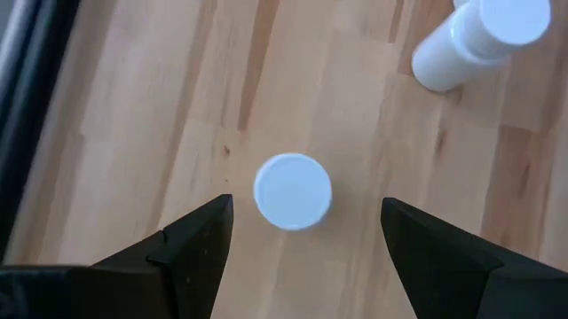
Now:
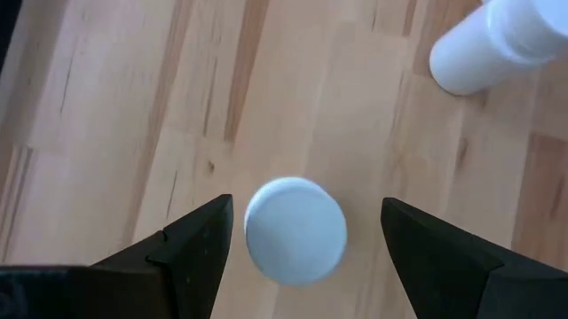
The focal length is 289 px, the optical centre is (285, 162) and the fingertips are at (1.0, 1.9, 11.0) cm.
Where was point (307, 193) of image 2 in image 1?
[302, 164]
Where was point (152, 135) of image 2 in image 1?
[178, 125]
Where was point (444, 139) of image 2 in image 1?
[424, 129]
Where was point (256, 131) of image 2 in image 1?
[265, 121]
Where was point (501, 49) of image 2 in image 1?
[464, 54]
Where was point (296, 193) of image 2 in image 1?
[294, 164]
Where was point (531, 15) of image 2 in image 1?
[481, 28]
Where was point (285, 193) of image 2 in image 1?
[285, 164]
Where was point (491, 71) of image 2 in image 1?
[460, 72]
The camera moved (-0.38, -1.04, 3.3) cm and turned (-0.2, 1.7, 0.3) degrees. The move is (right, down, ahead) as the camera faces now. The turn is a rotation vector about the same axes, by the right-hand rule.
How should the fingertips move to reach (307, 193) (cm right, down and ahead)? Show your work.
Same point in image 1: (302, 164)
Lens distortion: small
With the camera's turn undone = (302, 164) rotated by (0.2, -1.7, -0.3) degrees = (293, 163)
Disparity in y = 163 - 193 = -30 px
Pixels from centre = 163 - 162 = 1 px
Depth = (focal length * move down - pixels from centre * move ahead) / disparity = (289 * (-1.04) - 1 * 3.3) / (-30) = (-300.56 - 3.3) / (-30) = -303.86 / (-30) = 10.1 cm
Right of the camera = (x - centre x) * depth / focal length = (307 - 285) * 10.1 / 289 = 0.8 cm
Down from the camera = (y - centre y) * depth / focal length = (193 - 162) * 10.1 / 289 = 1.1 cm
From the fingertips = (right, down, depth) - fingertips = (0.8, 1.1, 10.1) - (1.0, 1.9, 11.0) = (-0.2, -0.8, -0.9) cm
If I closed now, would that point be between the fingertips? maybe
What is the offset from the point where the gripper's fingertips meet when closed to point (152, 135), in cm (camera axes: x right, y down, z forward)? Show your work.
Same point in image 1: (178, 125)
Lens distortion: small
With the camera's turn undone = (178, 125) rotated by (0.2, -1.7, -0.3) degrees = (168, 124)
Disparity in x = 168 - 152 = 16 px
Pixels from centre = 168 - 285 = -117 px
Depth = (focal length * move right - pixels from centre * move ahead) / disparity = (289 * (-0.38) - (-117) * 3.3) / 16 = (-109.82 - (-386.1)) / 16 = 276.28 / 16 = 17.3 cm
Right of the camera = (x - centre x) * depth / focal length = (152 - 285) * 17.3 / 289 = -8.0 cm
Down from the camera = (y - centre y) * depth / focal length = (135 - 162) * 17.3 / 289 = -1.6 cm
From the fingertips = (right, down, depth) - fingertips = (-8.0, -1.6, 17.3) - (1.0, 1.9, 11.0) = (-9.0, -3.5, 6.3) cm
If I closed now, would that point be between the fingertips? no
